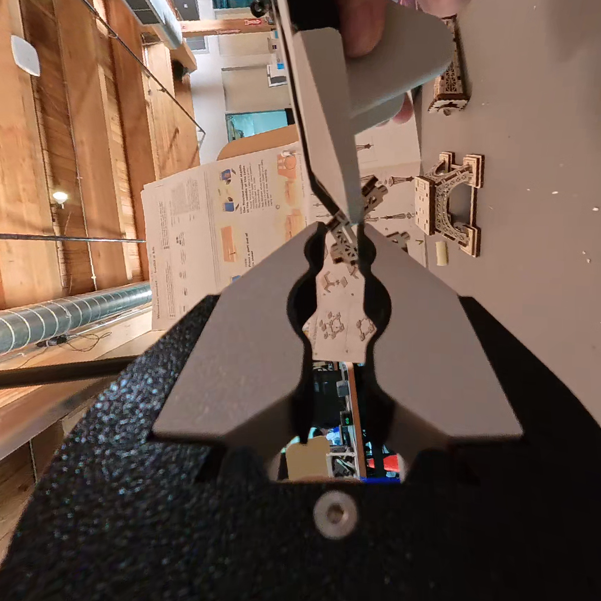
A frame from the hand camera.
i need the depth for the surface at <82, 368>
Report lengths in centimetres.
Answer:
~102.3 cm
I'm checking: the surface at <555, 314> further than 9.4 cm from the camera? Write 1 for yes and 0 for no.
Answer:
1
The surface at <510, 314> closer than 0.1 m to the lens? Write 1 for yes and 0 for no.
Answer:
0
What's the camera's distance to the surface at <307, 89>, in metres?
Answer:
~0.113 m
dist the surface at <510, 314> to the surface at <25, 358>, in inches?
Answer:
~130.3 in
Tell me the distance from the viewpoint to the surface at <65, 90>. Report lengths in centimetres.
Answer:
~422.2 cm
